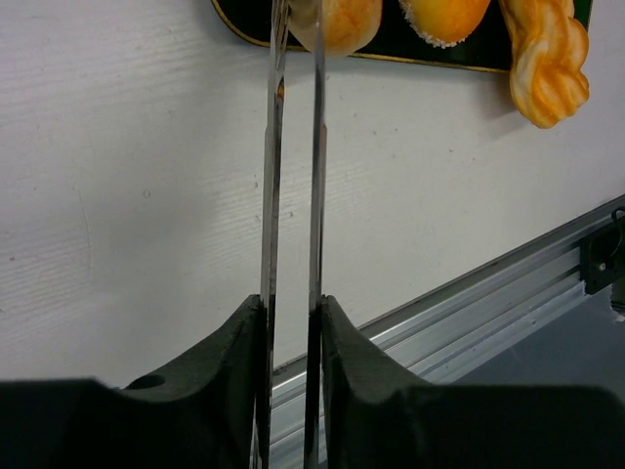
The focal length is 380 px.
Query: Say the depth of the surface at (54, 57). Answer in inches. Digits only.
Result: 7.3
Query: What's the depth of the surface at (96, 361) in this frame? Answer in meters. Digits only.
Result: 0.225
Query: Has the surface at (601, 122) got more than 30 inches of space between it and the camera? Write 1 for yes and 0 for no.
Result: 0
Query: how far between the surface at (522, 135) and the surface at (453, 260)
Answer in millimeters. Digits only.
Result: 132
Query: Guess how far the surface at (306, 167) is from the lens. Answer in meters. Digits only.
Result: 0.258
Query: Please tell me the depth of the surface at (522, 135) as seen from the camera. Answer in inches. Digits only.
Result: 13.6
